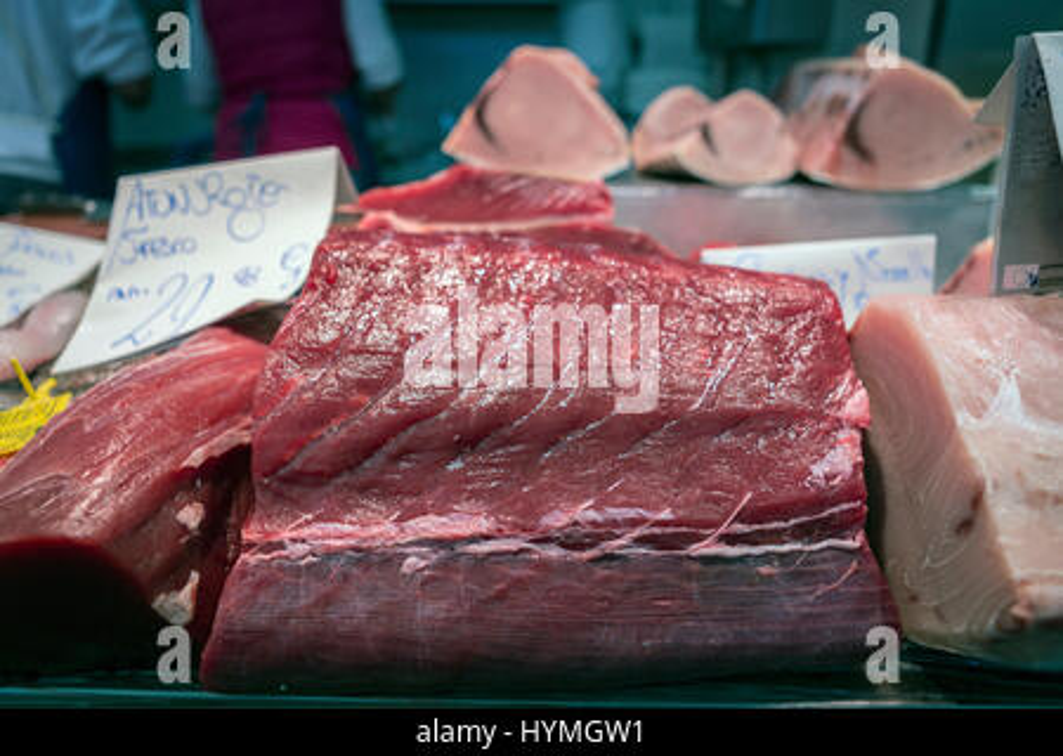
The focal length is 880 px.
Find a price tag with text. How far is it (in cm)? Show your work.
Pixel: (206, 249)
Edge pixels: (53, 369), (343, 164)
Apparent size = √((343 - 53)² + (369 - 164)²) = 355 px
True size ≈ 19.1 cm
Depth = focal length × true size / apparent size = 880 × 19.1 / 355 = 47.3 cm
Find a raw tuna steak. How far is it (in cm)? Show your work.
Pixel: (546, 473)
Edge pixels: (258, 487), (858, 459)
Apparent size = √((858 - 258)² + (487 - 459)²) = 601 px
True size ≈ 23.1 cm
Depth = focal length × true size / apparent size = 880 × 23.1 / 601 = 33.8 cm
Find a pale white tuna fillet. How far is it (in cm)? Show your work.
Pixel: (884, 126)
Edge pixels: (783, 105), (1000, 150)
Apparent size = √((1000 - 783)² + (150 - 105)²) = 222 px
True size ≈ 16.0 cm
Depth = focal length × true size / apparent size = 880 × 16.0 / 222 = 63.4 cm
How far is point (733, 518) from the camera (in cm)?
33.3
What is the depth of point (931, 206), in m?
0.607
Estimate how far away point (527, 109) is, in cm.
66.0
